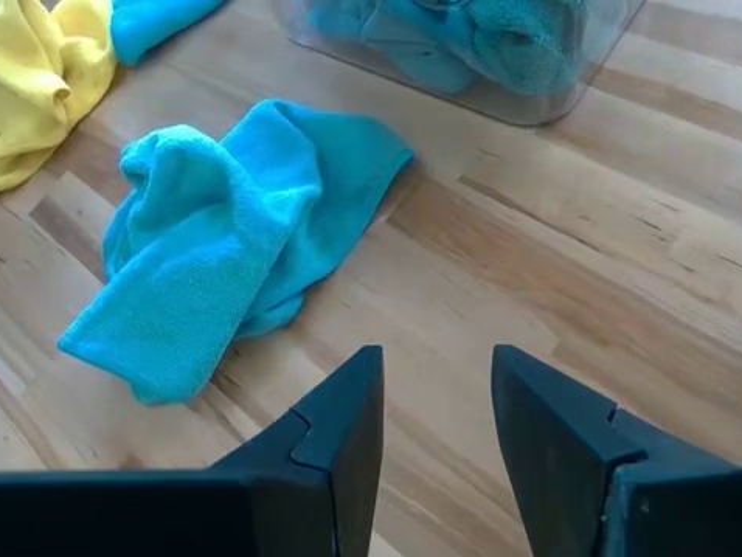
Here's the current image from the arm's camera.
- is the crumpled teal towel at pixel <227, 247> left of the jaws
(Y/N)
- Y
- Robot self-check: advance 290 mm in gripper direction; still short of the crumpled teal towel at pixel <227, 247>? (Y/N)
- N
